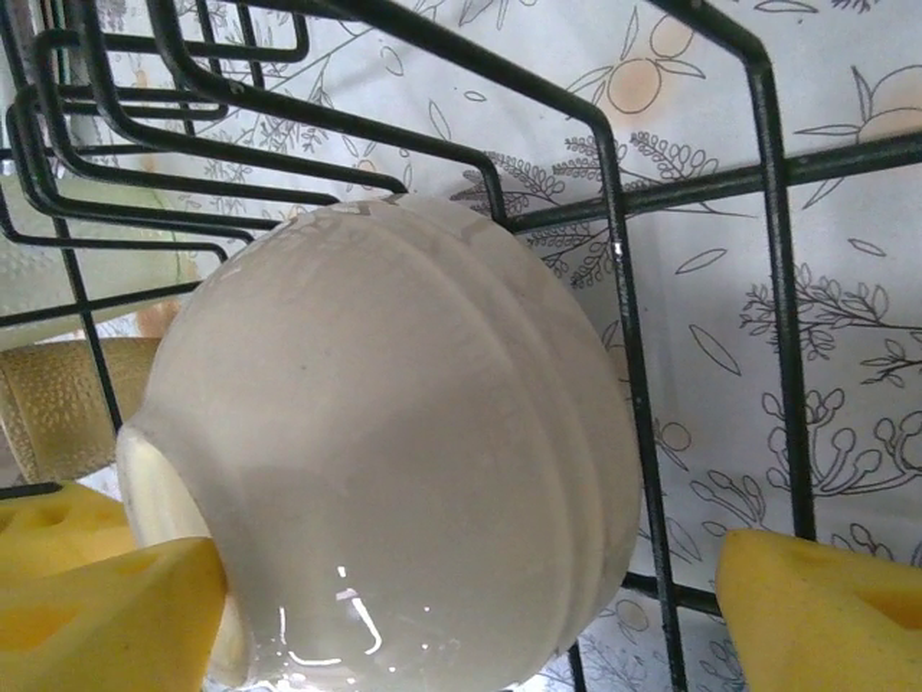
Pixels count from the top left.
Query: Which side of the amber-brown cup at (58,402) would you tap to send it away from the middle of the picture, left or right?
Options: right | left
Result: right
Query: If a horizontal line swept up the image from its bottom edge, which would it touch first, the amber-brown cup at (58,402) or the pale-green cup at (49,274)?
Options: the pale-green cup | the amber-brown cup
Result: the amber-brown cup
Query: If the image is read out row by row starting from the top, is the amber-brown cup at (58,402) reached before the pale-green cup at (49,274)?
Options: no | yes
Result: no
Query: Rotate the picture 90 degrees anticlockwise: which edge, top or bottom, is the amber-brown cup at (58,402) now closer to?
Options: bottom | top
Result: bottom
